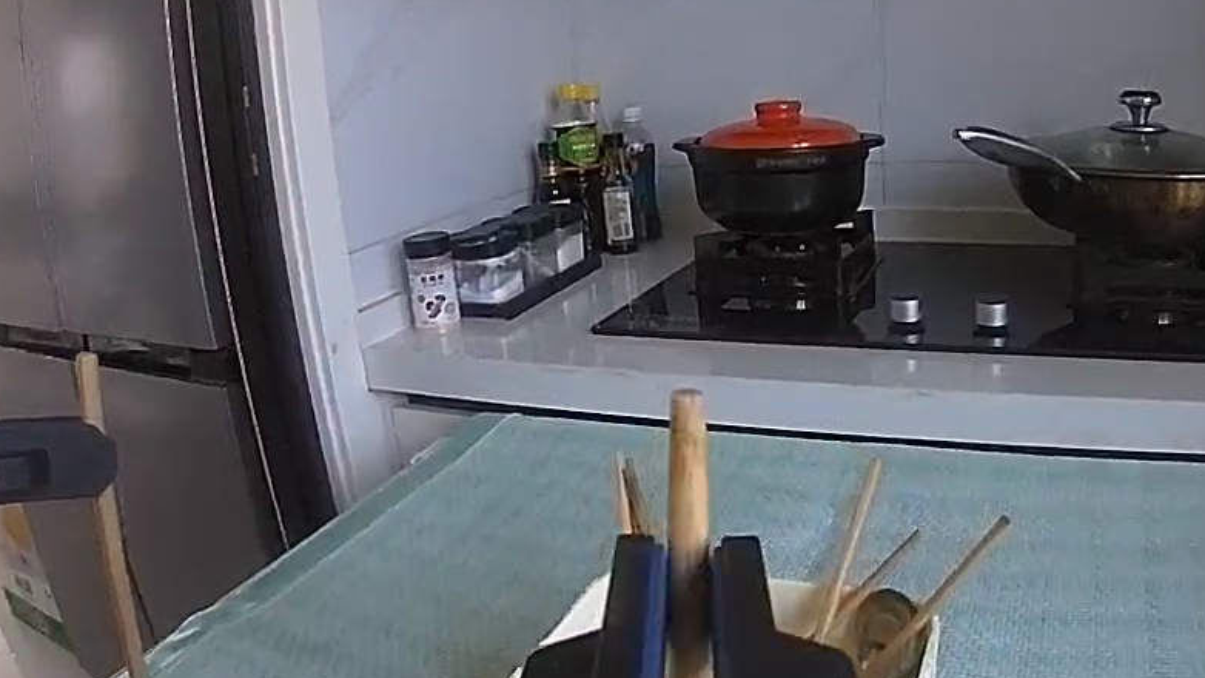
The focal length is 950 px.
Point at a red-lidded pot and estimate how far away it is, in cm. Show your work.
Pixel: (777, 171)
Endpoints: (692, 167), (865, 167)
Apparent size = 865 - 692 = 173 px
Physical size: about 20.0 cm
Depth = focal length * physical size / apparent size = 950 * 20.0 / 173 = 109.8 cm
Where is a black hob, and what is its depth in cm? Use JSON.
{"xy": [837, 290], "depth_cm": 105.2}
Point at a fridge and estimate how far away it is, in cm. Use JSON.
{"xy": [76, 74], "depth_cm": 106.2}
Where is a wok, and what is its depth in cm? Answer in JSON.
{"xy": [1137, 185], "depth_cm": 84.3}
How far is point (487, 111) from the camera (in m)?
1.25
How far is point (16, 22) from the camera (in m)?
1.11
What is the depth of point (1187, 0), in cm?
110.4
